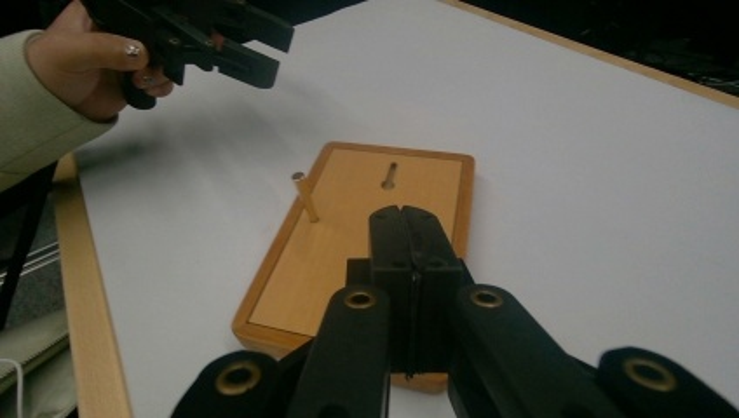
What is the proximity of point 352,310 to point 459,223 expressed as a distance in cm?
18.7

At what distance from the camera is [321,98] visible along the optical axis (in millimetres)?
397

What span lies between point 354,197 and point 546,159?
16.7cm

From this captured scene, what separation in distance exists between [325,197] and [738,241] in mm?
276

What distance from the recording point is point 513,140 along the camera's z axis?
0.332 metres

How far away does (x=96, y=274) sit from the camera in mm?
265

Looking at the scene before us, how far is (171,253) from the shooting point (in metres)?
0.270

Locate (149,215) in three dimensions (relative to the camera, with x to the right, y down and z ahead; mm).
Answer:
(-173, 5, 297)

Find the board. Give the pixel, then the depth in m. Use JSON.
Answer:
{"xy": [349, 235], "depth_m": 0.244}

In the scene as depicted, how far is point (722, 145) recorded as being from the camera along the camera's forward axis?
311 millimetres

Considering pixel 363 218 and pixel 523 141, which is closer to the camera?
pixel 363 218

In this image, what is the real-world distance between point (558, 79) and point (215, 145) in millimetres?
354

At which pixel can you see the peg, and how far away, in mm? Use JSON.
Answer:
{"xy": [304, 199], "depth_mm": 240}

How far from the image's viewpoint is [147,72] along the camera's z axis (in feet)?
0.959

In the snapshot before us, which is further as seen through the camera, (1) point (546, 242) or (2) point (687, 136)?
(2) point (687, 136)

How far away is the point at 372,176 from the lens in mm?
280

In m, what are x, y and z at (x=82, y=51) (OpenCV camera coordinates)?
(-0.200, -0.110, 0.263)

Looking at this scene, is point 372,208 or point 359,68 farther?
point 359,68

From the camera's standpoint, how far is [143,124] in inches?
14.98
